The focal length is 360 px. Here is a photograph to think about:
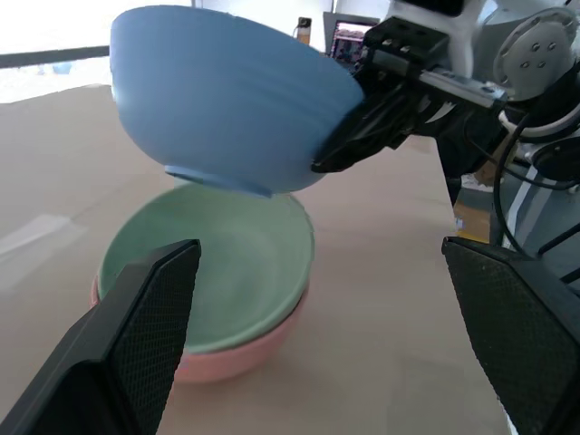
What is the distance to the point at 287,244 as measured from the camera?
0.25m

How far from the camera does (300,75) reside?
0.16 metres

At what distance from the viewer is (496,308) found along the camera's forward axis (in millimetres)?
77

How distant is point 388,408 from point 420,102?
18.7 centimetres

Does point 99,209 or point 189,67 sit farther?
point 99,209

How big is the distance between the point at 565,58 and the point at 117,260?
0.34 metres

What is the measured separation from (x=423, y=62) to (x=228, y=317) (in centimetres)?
18.7

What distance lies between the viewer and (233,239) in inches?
10.57

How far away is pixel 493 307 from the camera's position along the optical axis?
0.08 meters

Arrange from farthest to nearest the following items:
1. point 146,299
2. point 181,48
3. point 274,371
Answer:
point 274,371 → point 181,48 → point 146,299

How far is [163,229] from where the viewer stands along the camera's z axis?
25.2 centimetres

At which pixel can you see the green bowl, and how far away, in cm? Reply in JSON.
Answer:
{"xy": [217, 267], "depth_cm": 25.9}

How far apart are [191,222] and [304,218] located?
88 millimetres

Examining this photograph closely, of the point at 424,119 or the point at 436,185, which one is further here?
the point at 436,185

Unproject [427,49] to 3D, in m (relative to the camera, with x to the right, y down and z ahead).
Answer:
(0.072, -0.090, 0.187)

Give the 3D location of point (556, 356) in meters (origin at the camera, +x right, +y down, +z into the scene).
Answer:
(0.046, 0.024, 0.061)

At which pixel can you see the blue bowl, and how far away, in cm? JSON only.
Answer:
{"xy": [227, 101], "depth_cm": 15.3}

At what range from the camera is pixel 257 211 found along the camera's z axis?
0.873ft

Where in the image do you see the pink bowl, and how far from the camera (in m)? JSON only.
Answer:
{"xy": [239, 349], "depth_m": 0.180}

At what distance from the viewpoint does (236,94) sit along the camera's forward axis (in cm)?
15.2
